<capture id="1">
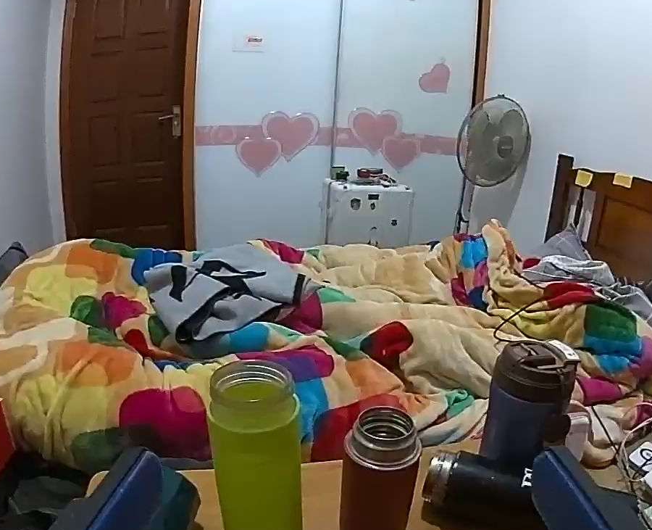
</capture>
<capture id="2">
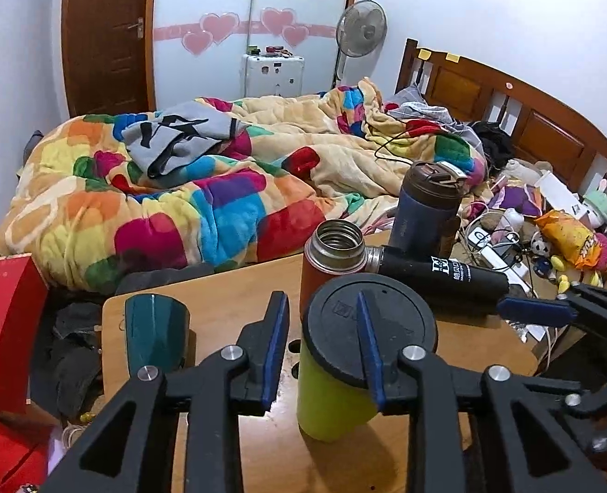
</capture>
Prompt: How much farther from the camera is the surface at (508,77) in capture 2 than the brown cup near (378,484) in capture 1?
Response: 23.5 inches

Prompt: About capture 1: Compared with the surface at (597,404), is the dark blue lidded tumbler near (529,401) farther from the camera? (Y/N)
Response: N

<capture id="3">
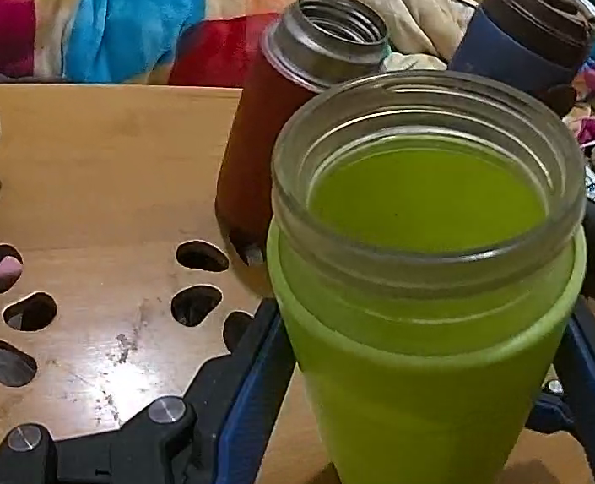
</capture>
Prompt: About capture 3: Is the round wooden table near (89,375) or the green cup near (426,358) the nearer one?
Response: the green cup

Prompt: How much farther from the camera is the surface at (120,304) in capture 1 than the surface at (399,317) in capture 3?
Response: 36.1 inches

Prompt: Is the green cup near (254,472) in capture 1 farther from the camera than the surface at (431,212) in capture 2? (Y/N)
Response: N

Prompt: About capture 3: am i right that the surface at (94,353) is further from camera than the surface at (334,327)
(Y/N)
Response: Y

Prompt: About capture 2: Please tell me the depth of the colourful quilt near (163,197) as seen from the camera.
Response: 20.8 inches

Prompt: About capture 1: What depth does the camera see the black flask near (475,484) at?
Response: 13.7 inches

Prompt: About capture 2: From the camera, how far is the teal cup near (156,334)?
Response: 9.3 inches

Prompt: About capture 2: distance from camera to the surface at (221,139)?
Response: 28.9 inches

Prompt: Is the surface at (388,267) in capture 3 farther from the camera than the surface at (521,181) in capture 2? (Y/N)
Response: N

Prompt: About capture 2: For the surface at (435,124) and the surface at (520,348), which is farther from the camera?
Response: the surface at (435,124)

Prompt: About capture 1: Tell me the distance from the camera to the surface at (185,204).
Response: 86.5 inches

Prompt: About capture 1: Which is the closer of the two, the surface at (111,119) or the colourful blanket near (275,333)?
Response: the colourful blanket near (275,333)

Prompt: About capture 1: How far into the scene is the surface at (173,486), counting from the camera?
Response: 12.6 inches

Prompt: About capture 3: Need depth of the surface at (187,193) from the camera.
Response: 11.6 inches

